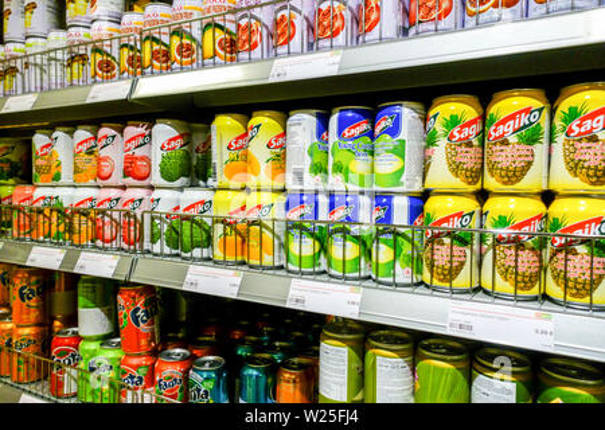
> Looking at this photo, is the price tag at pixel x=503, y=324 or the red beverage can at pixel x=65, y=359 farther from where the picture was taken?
Out of the price tag at pixel x=503, y=324 and the red beverage can at pixel x=65, y=359, the one further from the camera is the red beverage can.
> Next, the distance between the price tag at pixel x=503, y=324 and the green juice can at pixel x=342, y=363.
The Euclidean distance from the price tag at pixel x=503, y=324 to the green juice can at pixel x=342, y=363 measures 8 inches.
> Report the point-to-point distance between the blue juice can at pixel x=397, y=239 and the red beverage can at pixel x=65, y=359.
Between the blue juice can at pixel x=397, y=239 and the red beverage can at pixel x=65, y=359, the distance is 25 inches.
